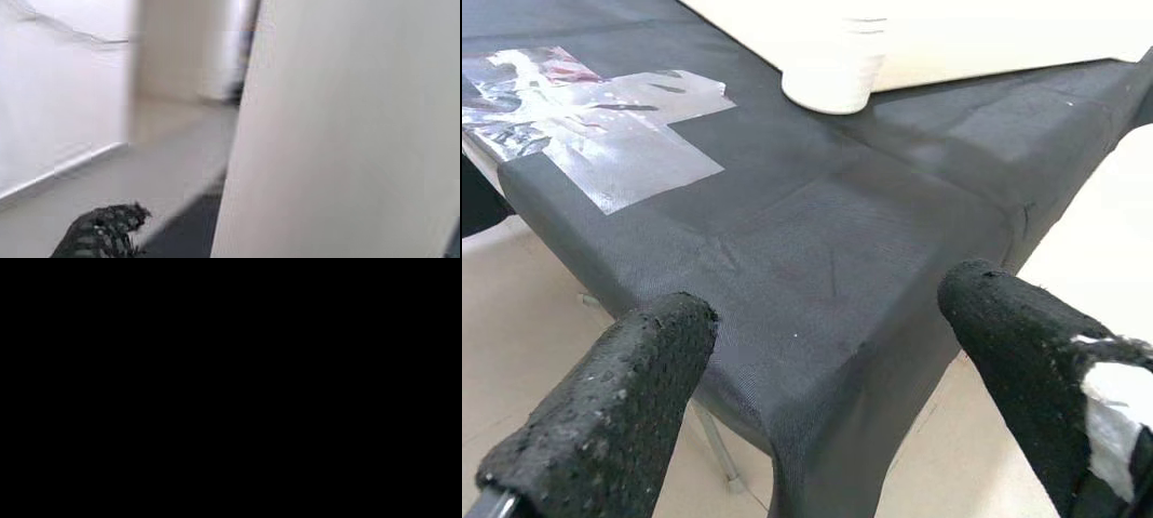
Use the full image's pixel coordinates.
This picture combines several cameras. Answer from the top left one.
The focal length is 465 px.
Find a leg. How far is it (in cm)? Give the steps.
Pixel: (341, 187)
Endpoints: (228, 168), (458, 215)
Apparent size = sqrt((458 - 228)^2 + (215 - 168)^2) = 235 px
Real size: about 3.3 cm
Depth = focal length * real size / apparent size = 465 * 3.3 / 235 = 6.5 cm
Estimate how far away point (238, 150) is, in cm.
7.1
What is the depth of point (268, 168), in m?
0.064
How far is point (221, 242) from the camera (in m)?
0.074
